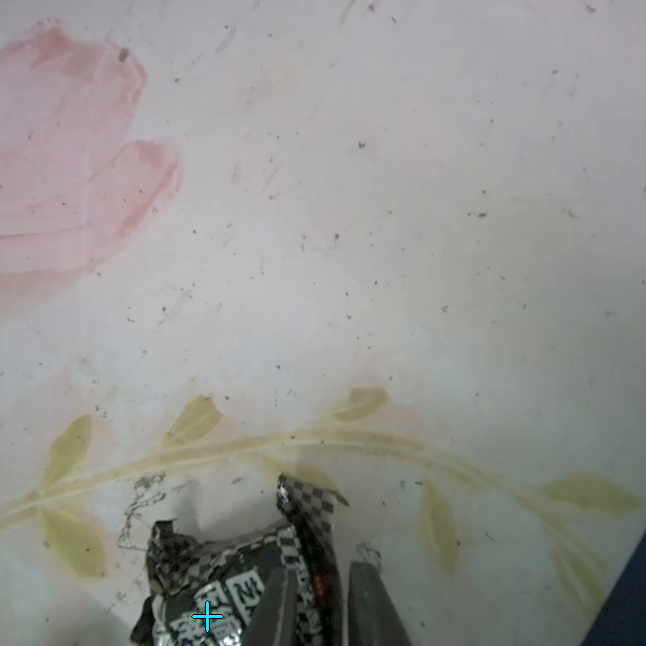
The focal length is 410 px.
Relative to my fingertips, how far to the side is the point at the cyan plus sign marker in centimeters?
3.0 to the left
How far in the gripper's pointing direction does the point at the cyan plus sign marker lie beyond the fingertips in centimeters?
0.5
